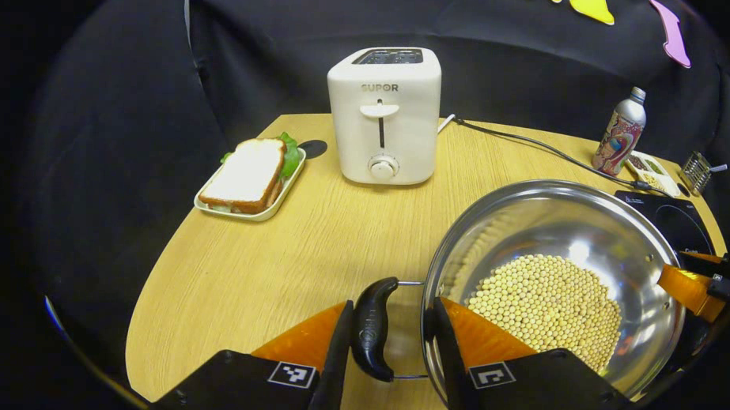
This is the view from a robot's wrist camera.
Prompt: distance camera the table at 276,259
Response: Approximately 25.1 centimetres.

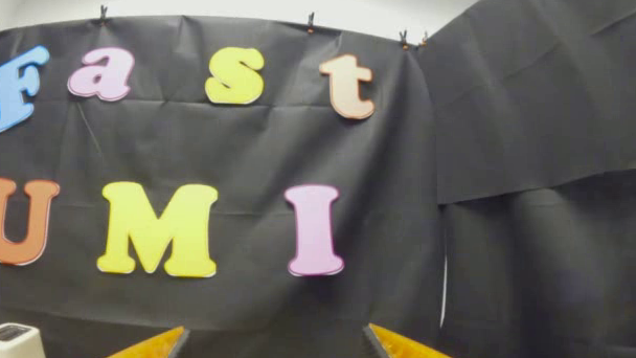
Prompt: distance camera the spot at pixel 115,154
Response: Approximately 91.1 centimetres.

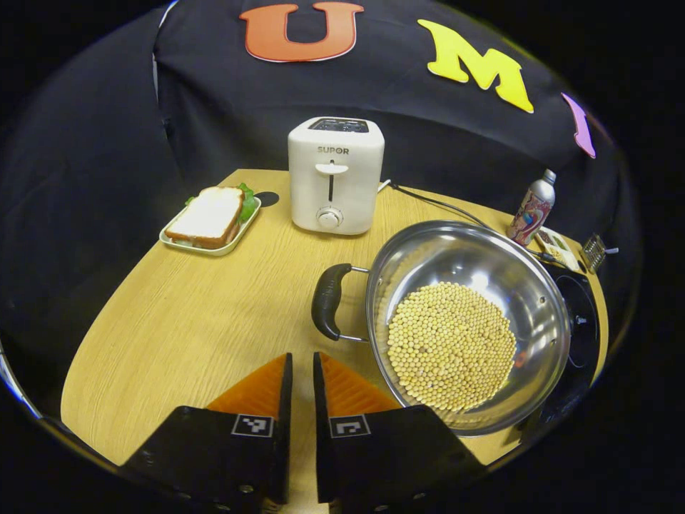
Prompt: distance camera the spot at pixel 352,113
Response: Approximately 45.7 centimetres.

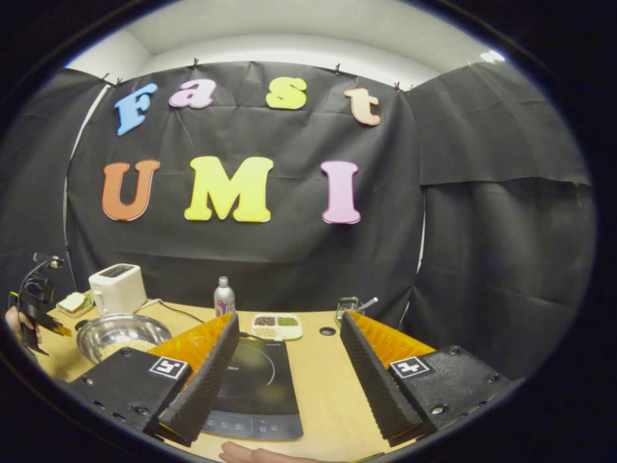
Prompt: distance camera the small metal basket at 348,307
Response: Approximately 64.3 centimetres.

